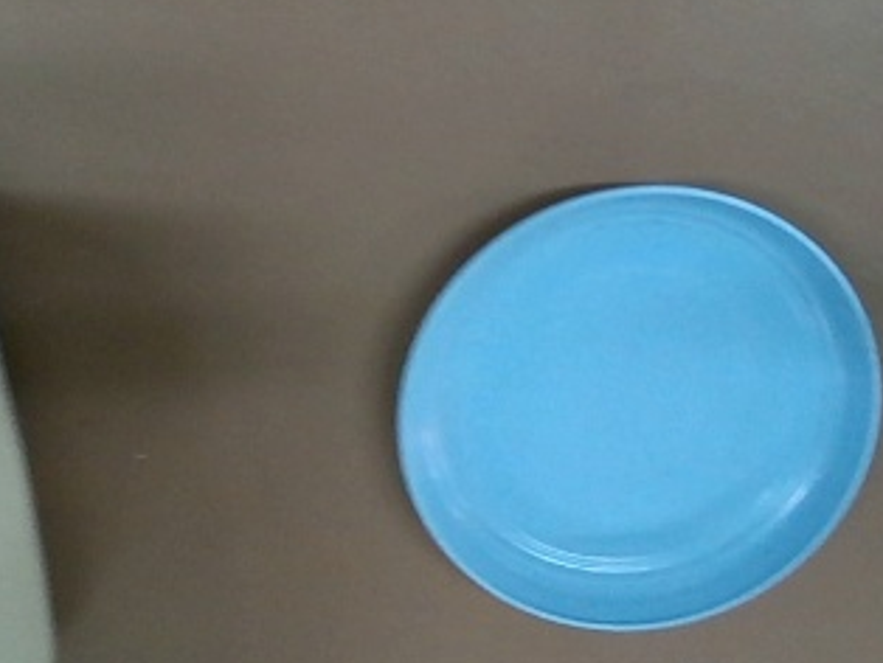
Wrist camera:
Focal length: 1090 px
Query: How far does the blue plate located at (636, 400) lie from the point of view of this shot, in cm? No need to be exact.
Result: about 46 centimeters
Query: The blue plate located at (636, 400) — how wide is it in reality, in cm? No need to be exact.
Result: about 20 centimeters
